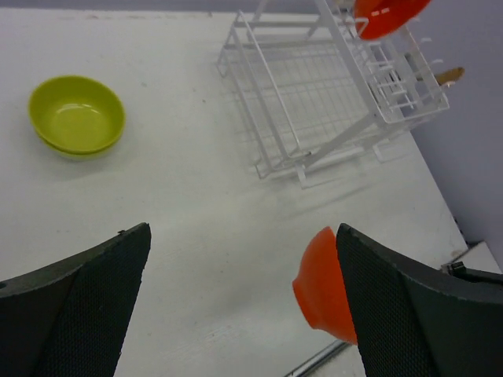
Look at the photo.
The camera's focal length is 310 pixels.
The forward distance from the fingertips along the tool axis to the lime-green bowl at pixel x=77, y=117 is 29.4 centimeters.
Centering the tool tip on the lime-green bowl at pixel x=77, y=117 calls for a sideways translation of 24.9 centimeters left.
